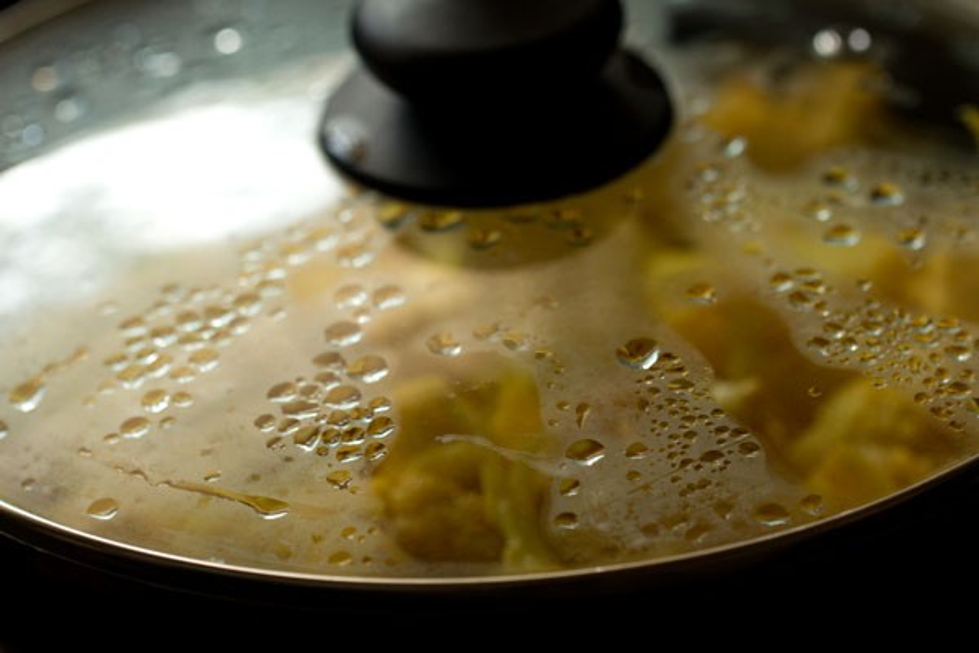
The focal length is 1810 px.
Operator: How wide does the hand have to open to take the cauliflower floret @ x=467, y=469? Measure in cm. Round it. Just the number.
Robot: 4
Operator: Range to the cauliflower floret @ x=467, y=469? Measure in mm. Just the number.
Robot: 386
